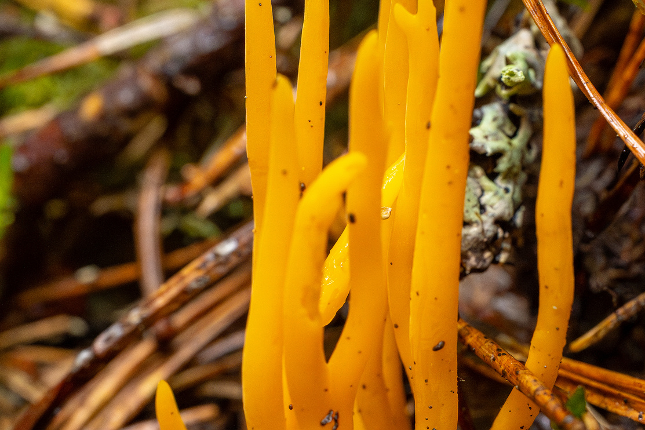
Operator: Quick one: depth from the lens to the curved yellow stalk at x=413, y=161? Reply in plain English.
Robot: Its depth is about 4.9 cm.
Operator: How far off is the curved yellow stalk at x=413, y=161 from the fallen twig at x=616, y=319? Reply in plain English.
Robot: I'd say 2.9 cm.
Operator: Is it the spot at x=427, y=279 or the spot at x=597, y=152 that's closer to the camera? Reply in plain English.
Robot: I'd say the spot at x=427, y=279.
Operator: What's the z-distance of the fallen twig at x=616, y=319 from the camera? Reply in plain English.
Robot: It's 6.1 cm away.
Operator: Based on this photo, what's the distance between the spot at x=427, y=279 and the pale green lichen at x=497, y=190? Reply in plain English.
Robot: Around 1.7 cm.
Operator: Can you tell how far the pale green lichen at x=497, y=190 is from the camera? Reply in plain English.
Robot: Roughly 6.1 cm.
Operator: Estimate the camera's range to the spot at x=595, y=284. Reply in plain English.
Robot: Roughly 6.6 cm from the viewpoint.
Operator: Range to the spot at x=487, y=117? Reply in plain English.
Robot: 6.4 cm, roughly.
